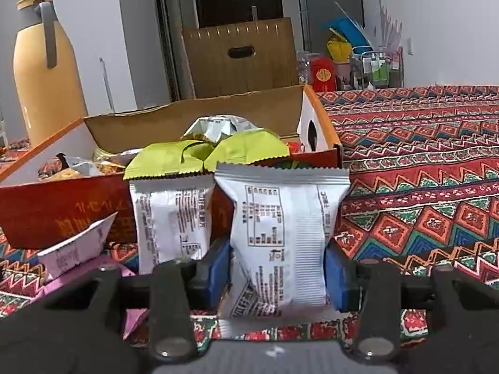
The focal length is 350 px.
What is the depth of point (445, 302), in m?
0.069
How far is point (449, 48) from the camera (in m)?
1.216
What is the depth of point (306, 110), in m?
0.396
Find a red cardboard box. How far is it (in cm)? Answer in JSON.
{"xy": [58, 208], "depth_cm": 23.8}
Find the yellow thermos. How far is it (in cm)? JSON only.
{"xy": [46, 81], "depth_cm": 51.1}
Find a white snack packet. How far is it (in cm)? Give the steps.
Position in the image: (282, 233)
Edge pixels: (282, 169), (290, 310)
Apparent span = √((290 − 282)² + (310 − 169)²) = 141 px
Real span ≈ 5.5 cm
Depth = focal length × real span / apparent span = 350 × 5.5 / 141 = 13.7 cm
